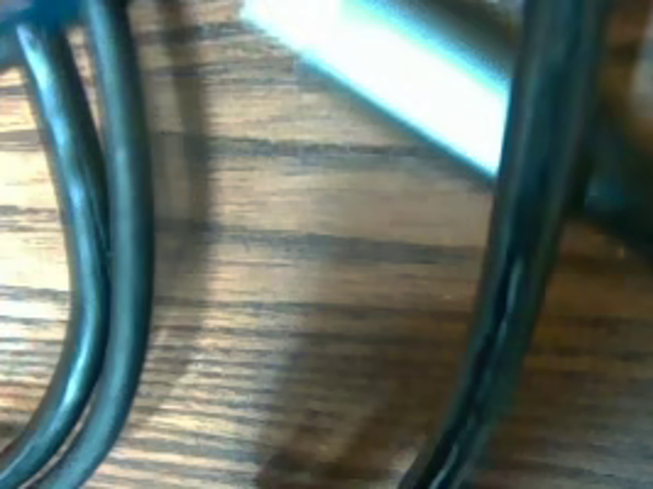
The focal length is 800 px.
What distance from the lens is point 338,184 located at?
7.6cm

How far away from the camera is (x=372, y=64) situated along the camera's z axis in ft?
0.228

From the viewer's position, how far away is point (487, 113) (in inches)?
2.65

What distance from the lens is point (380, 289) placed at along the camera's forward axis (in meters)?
0.079

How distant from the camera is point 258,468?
0.098m

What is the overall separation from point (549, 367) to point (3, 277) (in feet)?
0.219

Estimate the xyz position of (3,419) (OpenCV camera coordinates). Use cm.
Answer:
(-4.6, 2.5, 11.3)

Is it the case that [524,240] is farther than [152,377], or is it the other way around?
[152,377]

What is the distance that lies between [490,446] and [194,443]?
0.038 meters

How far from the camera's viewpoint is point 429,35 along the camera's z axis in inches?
2.61

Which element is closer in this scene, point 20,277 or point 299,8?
point 299,8

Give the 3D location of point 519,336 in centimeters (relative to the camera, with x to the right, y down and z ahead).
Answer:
(1.8, 0.9, 7.5)

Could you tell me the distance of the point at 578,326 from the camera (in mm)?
73

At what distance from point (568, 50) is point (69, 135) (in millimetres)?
50

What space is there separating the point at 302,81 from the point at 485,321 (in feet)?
0.092

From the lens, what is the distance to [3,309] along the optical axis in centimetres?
10.2

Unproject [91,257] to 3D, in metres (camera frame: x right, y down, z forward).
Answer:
(-0.026, 0.002, 0.088)

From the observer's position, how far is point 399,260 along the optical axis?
7.7 centimetres

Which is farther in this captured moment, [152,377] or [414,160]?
[152,377]

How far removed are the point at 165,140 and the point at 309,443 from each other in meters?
0.039
